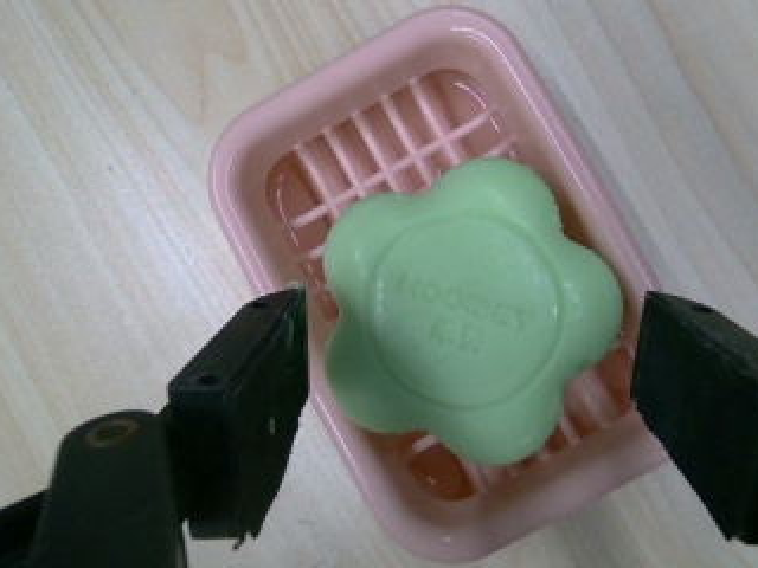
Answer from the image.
The soap dish located at (429, 100) doesn't move. Which direction in the frame, up or down, does the green flower-shaped soap bar have to travel to reach it? -> Up.
is the green flower-shaped soap bar less than 90 millimeters across
Write 1 for yes and 0 for no. -> 1
